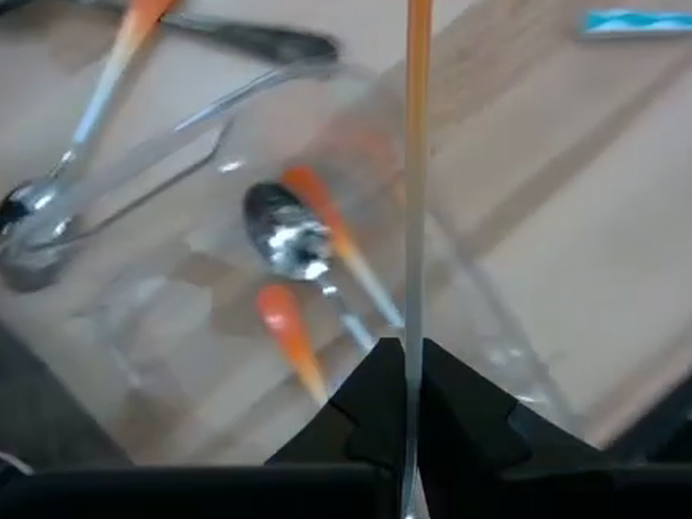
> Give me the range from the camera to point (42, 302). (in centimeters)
25.8 centimeters
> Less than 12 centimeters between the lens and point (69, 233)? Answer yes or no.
no
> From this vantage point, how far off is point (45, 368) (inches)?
10.1 inches
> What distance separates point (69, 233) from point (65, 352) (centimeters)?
5.9 centimeters
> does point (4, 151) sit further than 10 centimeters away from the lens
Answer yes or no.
yes
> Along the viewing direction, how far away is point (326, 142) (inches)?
10.6 inches
